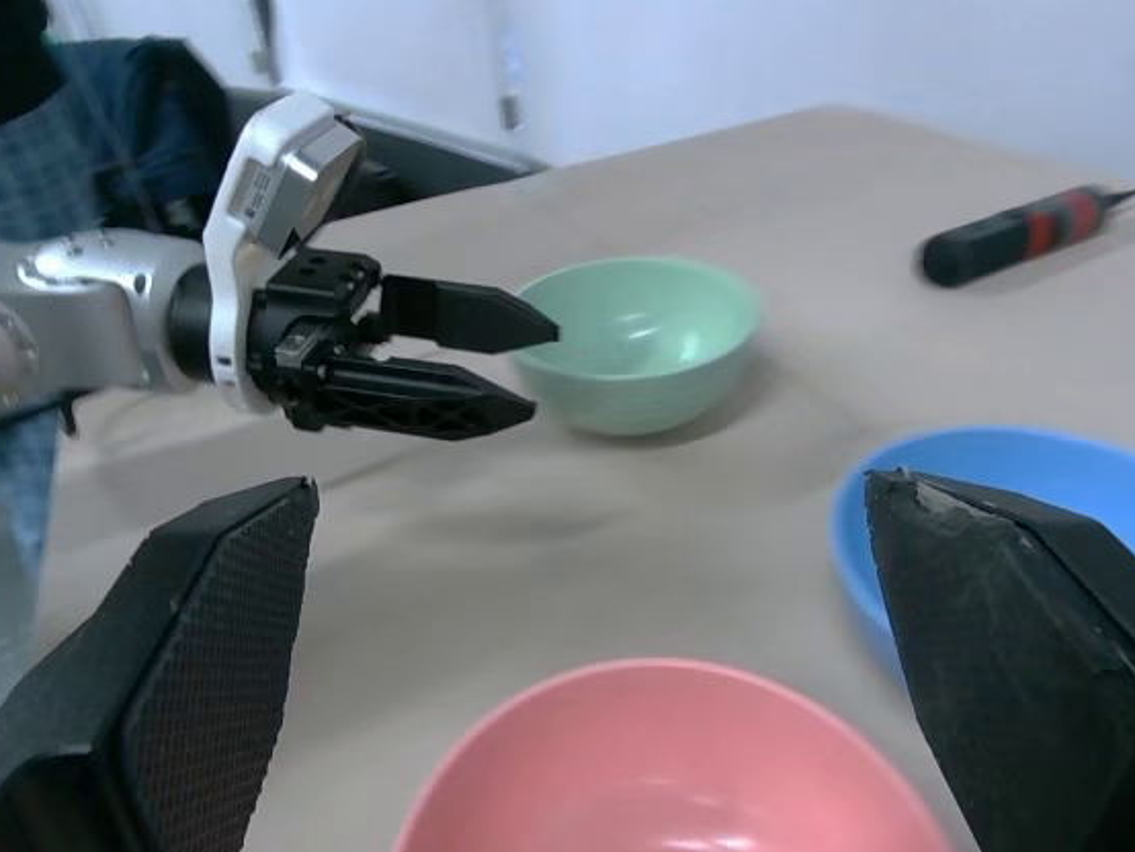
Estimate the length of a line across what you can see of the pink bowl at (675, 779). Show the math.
Real size: about 12.6 cm
Edges: (431, 779), (904, 779)
Size in the image = 904 - 431 = 473 px
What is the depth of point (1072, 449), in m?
0.300
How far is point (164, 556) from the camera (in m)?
0.073
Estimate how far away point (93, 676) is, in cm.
6.0
